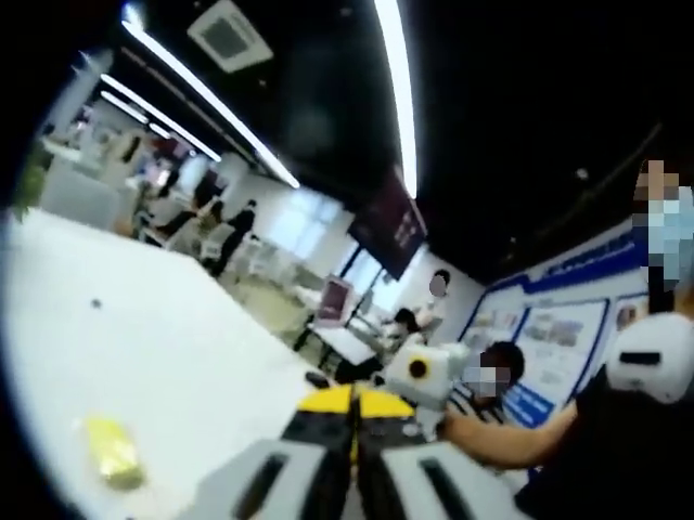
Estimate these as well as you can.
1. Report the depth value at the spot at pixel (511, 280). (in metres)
Its depth is about 2.962 m.
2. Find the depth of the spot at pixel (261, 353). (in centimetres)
Close to 68.8 cm.
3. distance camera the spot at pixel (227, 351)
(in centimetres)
The depth is 56.5 cm.
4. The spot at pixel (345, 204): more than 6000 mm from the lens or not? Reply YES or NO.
NO
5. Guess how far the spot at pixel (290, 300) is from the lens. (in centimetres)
I'd say 453.1 cm.
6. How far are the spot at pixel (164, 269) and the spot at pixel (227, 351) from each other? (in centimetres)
Around 52.8 cm, point to point.
